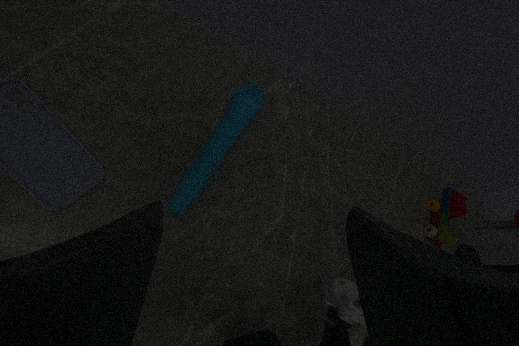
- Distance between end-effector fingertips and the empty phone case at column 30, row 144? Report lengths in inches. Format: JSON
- {"value_in": 13.3}
